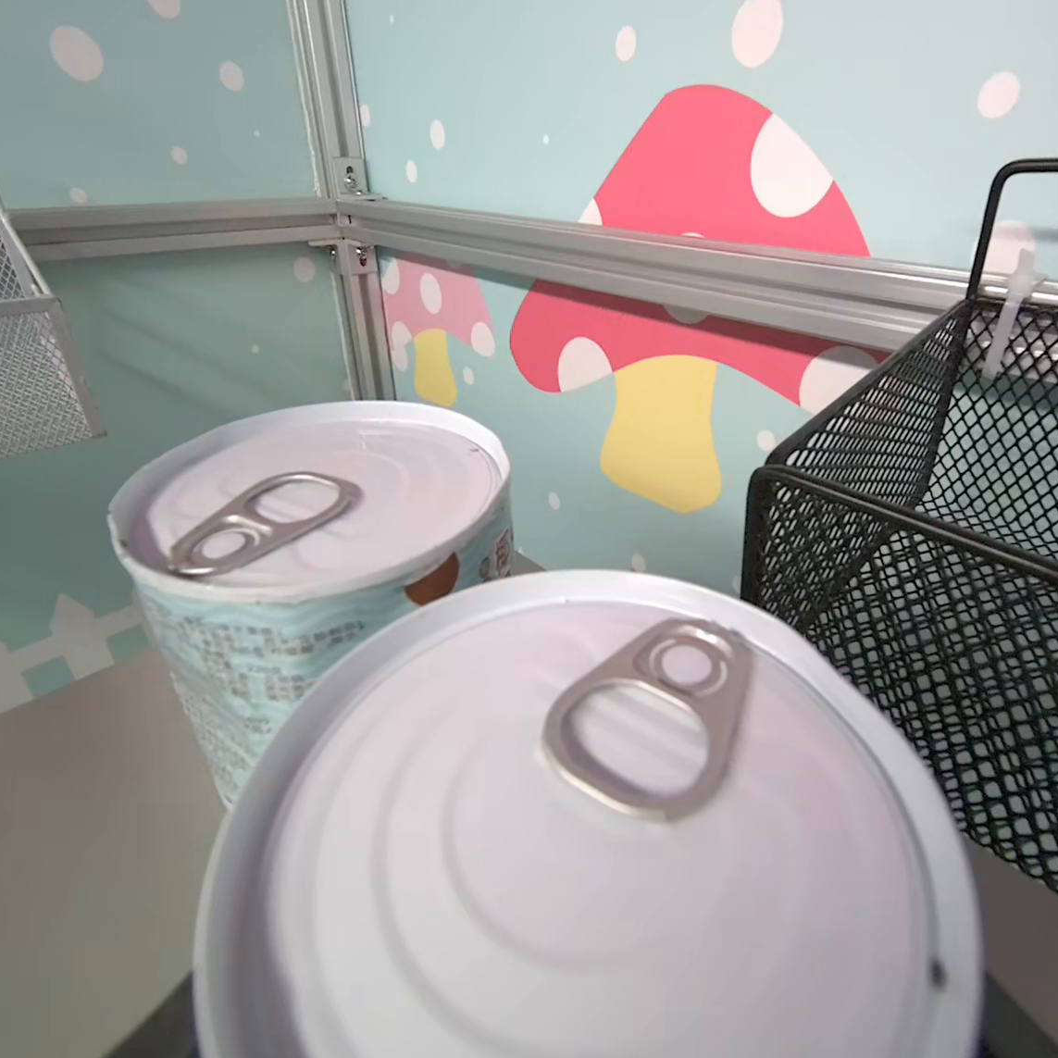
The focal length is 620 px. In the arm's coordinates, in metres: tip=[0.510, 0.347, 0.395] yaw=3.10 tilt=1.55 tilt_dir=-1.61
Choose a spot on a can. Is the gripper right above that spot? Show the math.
Can: pixel (588, 865)
Spot straight below the gripper: (582, 885)
Gap right in the image ≈ 0.000 m
Gap up in the image ≈ -0.019 m (measured parallel to the ground, though from here the point appears above the landing spot)
Image right, in the arm's axes = (cos(yaw), sin(yaw)) = (cos(3.10), sin(3.10)) = (-0.999, 0.042)
Image up, in the arm's axes = (-sin(yaw), cos(yaw)) = (-0.042, -0.999)
Move = gap right * image right + gap up * image up = 0.000 * (-0.999, 0.042) + (-0.019) * (-0.042, -0.999) = (0.001, 0.019) m
Target = tip + move = (0.510, 0.347) + (0.001, 0.019) = (0.511, 0.366) m
Distance to move = sqrt(0.001^2 + 0.019^2) = 0.019 m
Lined up (within 0.02 m)? 0.019 < 0.02, so yes
